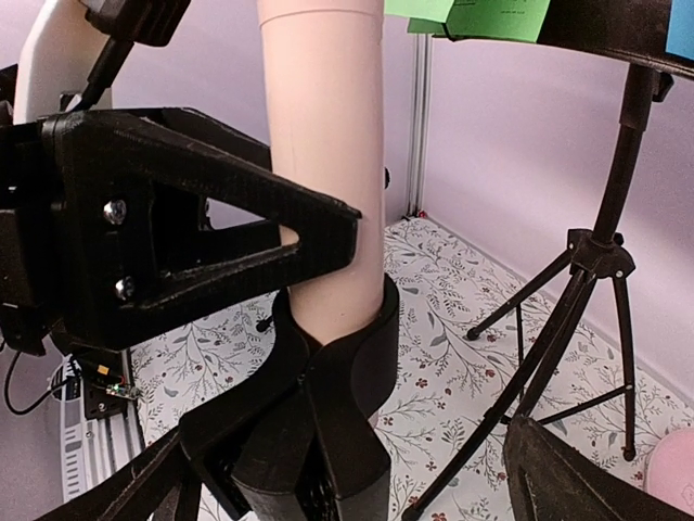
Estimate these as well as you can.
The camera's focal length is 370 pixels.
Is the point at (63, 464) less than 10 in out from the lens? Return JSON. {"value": false}
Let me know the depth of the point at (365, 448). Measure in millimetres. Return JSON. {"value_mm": 74}
